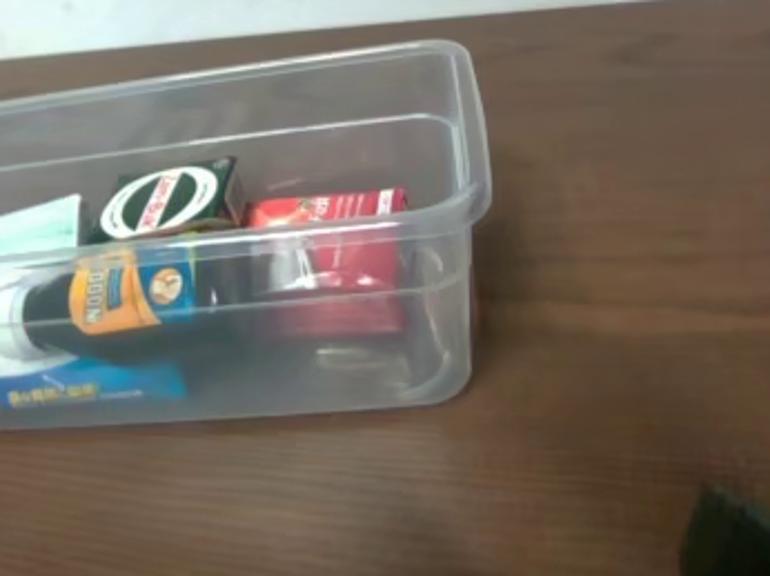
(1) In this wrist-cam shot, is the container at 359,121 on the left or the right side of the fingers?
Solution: right
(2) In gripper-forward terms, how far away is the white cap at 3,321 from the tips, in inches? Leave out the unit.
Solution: 6.4
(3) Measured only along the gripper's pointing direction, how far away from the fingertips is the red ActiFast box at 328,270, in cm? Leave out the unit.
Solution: 13.9
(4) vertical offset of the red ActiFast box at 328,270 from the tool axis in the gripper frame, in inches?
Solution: 0.9 down
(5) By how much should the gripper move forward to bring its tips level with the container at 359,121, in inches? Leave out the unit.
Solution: 9.8
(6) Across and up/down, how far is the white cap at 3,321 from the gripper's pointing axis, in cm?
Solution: 12.0 to the left and 5.5 down
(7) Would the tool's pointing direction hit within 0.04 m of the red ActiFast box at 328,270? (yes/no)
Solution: yes
